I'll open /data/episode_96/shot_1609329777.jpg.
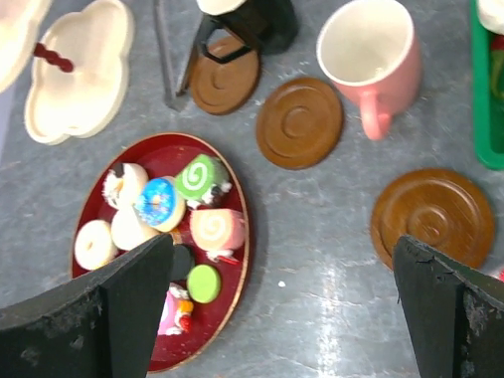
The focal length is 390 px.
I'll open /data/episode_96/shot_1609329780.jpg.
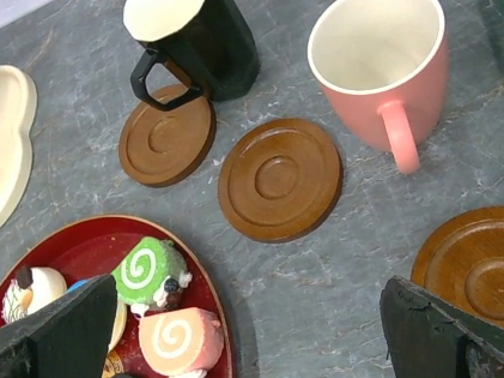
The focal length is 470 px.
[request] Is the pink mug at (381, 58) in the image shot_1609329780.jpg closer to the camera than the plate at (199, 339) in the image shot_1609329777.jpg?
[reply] Yes.
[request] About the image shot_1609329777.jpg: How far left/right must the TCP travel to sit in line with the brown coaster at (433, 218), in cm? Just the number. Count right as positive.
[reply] 14.1
